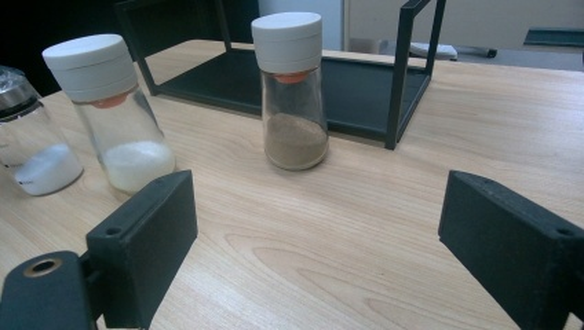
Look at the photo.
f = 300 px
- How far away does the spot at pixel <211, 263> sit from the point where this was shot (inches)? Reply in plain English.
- The range from the camera to the spot at pixel <211, 263> is 9.1 in.
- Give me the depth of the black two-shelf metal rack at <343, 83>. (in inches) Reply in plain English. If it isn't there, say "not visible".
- The black two-shelf metal rack at <343, 83> sits 17.5 in from the camera.
